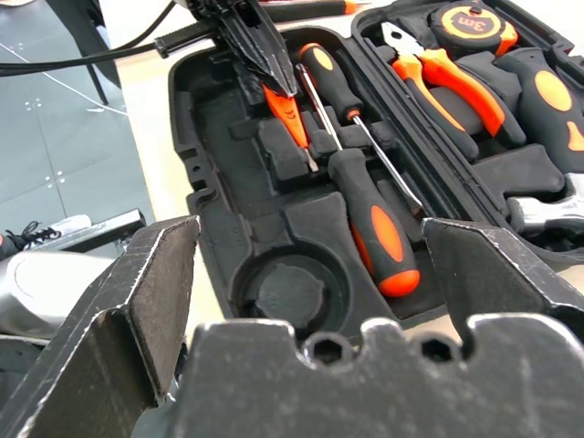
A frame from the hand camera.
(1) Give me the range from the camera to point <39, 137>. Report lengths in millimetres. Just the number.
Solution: 1452
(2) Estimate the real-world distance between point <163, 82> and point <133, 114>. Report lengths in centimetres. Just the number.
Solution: 4.2
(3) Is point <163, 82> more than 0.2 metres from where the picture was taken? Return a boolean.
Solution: True
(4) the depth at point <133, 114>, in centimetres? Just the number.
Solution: 28.8
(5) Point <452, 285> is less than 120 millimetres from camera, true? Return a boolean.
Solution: True
